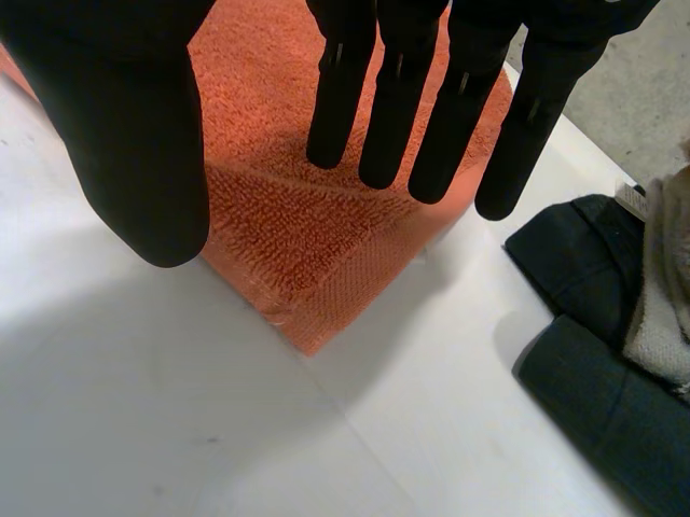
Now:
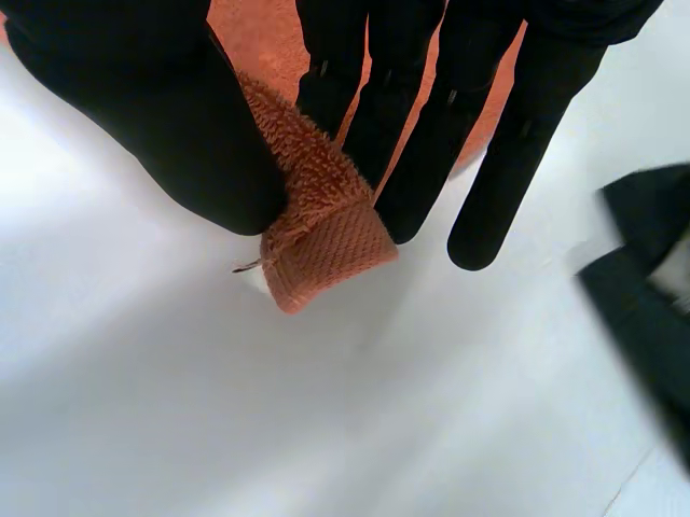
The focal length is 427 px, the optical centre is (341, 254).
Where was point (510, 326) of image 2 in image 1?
[444, 481]
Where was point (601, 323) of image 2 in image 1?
[584, 436]
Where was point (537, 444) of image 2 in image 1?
out of view
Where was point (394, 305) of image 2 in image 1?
[165, 495]
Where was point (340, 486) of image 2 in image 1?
out of view
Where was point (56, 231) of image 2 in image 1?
out of view
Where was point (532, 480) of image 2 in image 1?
out of view
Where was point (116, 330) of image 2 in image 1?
out of view
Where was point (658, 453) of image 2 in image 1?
out of view
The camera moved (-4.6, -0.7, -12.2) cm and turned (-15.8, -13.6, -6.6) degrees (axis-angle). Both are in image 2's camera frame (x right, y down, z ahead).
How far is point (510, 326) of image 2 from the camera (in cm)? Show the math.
In image 1: (444, 481)
Lens distortion: small
Corrected for the turn = (444, 481) rotated by (15.8, 13.6, 6.6) degrees = (522, 373)
Shift in y = 373 − 326 = 47 px
Pixels from centre = 373 − 254 = 119 px
Depth = (focal length × move down − pixels from centre × move ahead) ÷ shift = (427 × (-0.7) − 119 × (-12.2)) ÷ 47 = (-298.9 − (-1451.8)) ÷ 47 = 1152.9 ÷ 47 = 24.5 cm
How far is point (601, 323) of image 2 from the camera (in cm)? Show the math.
In image 1: (584, 436)
Lens distortion: small
Corrected for the turn = (584, 436) rotated by (15.8, 13.6, 6.6) degrees = (690, 361)
Shift in x = 690 − 601 = 89 px
Pixels from centre = 690 − 341 = 349 px
Depth = (focal length × move right − pixels from centre × move ahead) ÷ shift = (427 × (-4.6) − 349 × (-12.2)) ÷ 89 = (-1964.2 − (-4257.8)) ÷ 89 = 2293.6 ÷ 89 = 25.8 cm
